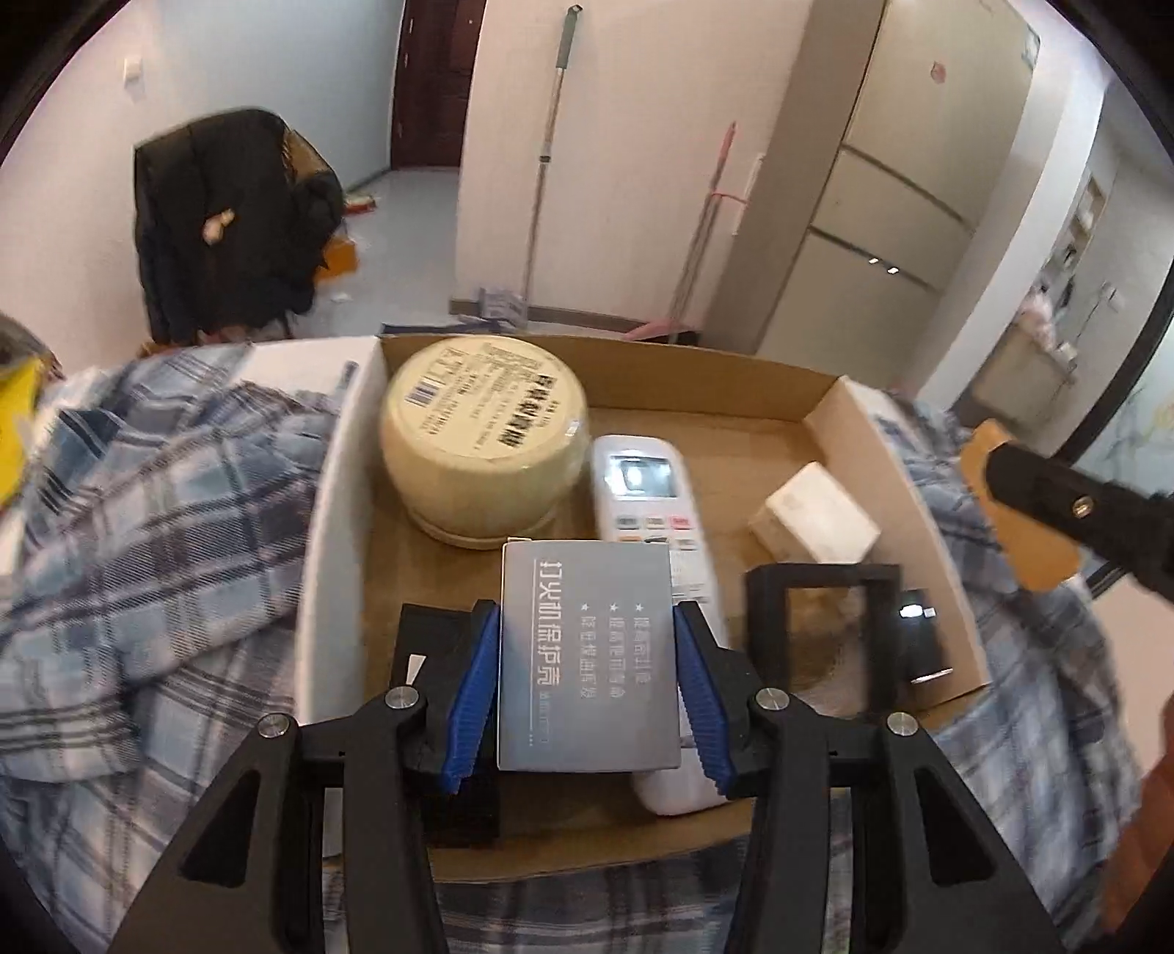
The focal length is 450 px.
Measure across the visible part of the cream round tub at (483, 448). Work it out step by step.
Real size ≈ 7.7 cm
Edges: (484, 335), (484, 549)
Size in the image = 549 - 335 = 214 px
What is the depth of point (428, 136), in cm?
273.6
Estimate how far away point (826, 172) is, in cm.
75.6
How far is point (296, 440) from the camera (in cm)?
16.3
